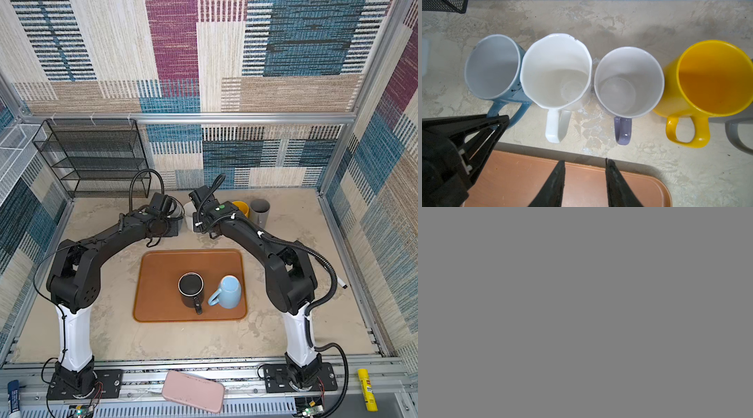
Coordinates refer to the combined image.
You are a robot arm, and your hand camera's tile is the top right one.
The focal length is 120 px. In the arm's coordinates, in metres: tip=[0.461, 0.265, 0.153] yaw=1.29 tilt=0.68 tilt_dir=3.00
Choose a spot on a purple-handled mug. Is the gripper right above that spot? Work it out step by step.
Purple-handled mug: pixel (628, 80)
Spot straight below the gripper: (592, 145)
Error right in the image ~ 0.074 m
Error up in the image ~ 0.115 m
Image right, in the arm's axes = (cos(yaw), sin(yaw)) = (cos(1.29), sin(1.29)) = (0.277, 0.961)
Image up, in the arm's axes = (-sin(yaw), cos(yaw)) = (-0.961, 0.277)
Move = error right * image right + error up * image up = 0.074 * (0.277, 0.961) + 0.115 * (-0.961, 0.277) = (-0.090, 0.103) m
Goal = tip + move = (0.461, 0.265) + (-0.090, 0.103) = (0.371, 0.368) m
Distance to move = sqrt((-0.090)**2 + 0.103**2) = 0.137 m
Lined up (within 0.02 m)? 0.137 >= 0.02, so no
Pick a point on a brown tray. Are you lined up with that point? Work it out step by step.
Brown tray: pixel (522, 179)
Spot straight below the gripper: (592, 145)
Error right in the image ~ -0.134 m
Error up in the image ~ -0.058 m
Image right, in the arm's axes = (cos(yaw), sin(yaw)) = (cos(1.29), sin(1.29)) = (0.277, 0.961)
Image up, in the arm's axes = (-sin(yaw), cos(yaw)) = (-0.961, 0.277)
Move = error right * image right + error up * image up = -0.134 * (0.277, 0.961) + (-0.058) * (-0.961, 0.277) = (0.019, -0.145) m
Goal = tip + move = (0.461, 0.265) + (0.019, -0.145) = (0.480, 0.120) m
Distance to move = sqrt(0.019**2 + (-0.145)**2) = 0.146 m
Lined up (within 0.02 m)? 0.146 >= 0.02, so no
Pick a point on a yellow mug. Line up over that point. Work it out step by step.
Yellow mug: pixel (713, 77)
Spot straight below the gripper: (592, 145)
Error right in the image ~ 0.174 m
Error up in the image ~ 0.094 m
Image right, in the arm's axes = (cos(yaw), sin(yaw)) = (cos(1.29), sin(1.29)) = (0.277, 0.961)
Image up, in the arm's axes = (-sin(yaw), cos(yaw)) = (-0.961, 0.277)
Move = error right * image right + error up * image up = 0.174 * (0.277, 0.961) + 0.094 * (-0.961, 0.277) = (-0.042, 0.193) m
Goal = tip + move = (0.461, 0.265) + (-0.042, 0.193) = (0.419, 0.458) m
Distance to move = sqrt((-0.042)**2 + 0.193**2) = 0.198 m
Lined up before moving (within 0.02 m)? 0.198 >= 0.02, so no
